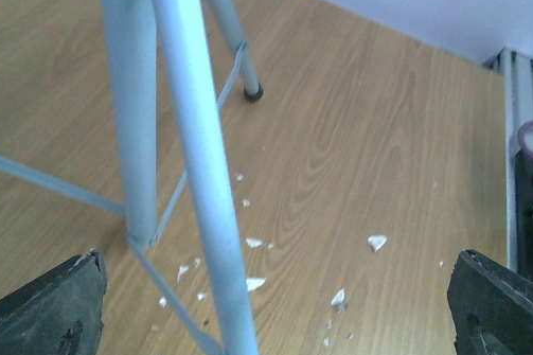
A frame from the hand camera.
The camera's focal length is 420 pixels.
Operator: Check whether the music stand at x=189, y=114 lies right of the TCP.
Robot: no
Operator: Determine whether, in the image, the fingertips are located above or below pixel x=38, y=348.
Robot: above
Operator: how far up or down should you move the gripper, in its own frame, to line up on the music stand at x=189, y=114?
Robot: 2.4 cm up
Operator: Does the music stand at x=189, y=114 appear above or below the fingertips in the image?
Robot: above
